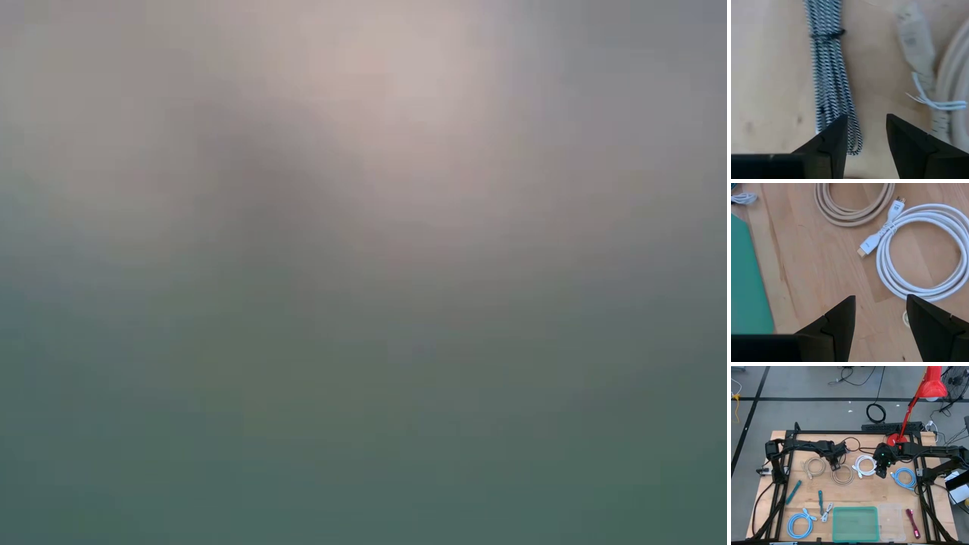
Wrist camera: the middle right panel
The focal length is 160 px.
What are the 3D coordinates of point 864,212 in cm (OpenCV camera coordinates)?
(2.5, -9.9, 26.5)

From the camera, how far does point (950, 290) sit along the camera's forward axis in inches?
8.39

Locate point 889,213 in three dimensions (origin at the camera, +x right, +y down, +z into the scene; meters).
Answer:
(0.063, -0.095, 0.253)

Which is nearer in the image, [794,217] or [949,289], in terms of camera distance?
[949,289]

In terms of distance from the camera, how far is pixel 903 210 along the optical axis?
0.829ft

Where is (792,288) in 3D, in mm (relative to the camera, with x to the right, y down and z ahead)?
(-102, 28, 297)

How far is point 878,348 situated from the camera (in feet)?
0.80

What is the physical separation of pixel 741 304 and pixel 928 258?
0.30 meters

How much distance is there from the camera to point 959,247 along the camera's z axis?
224 millimetres

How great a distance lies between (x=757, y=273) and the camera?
1.041ft

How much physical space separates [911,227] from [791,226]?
0.22 metres

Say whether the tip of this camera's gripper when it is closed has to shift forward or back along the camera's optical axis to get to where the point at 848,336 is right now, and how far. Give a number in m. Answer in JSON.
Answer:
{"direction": "back", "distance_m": 0.027}

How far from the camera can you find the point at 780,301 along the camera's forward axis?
301 mm

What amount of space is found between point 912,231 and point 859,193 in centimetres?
11.5

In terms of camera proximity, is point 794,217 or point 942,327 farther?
point 794,217

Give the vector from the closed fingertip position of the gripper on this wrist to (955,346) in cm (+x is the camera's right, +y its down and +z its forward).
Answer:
(1.7, 0.7, -5.5)

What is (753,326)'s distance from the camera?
0.871 ft

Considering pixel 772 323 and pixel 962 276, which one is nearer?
pixel 962 276

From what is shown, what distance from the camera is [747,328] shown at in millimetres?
252

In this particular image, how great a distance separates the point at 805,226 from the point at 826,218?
45mm

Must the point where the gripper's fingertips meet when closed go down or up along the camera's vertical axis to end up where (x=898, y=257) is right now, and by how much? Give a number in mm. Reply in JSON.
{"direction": "up", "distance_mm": 43}

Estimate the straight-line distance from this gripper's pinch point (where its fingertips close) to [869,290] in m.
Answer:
0.15

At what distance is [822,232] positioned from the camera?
0.29m

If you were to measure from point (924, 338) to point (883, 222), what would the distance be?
0.722 feet

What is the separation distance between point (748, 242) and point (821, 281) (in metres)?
0.17

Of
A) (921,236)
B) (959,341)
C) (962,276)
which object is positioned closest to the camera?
(959,341)

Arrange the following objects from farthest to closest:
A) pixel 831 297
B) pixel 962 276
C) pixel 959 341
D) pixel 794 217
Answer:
pixel 794 217
pixel 831 297
pixel 962 276
pixel 959 341
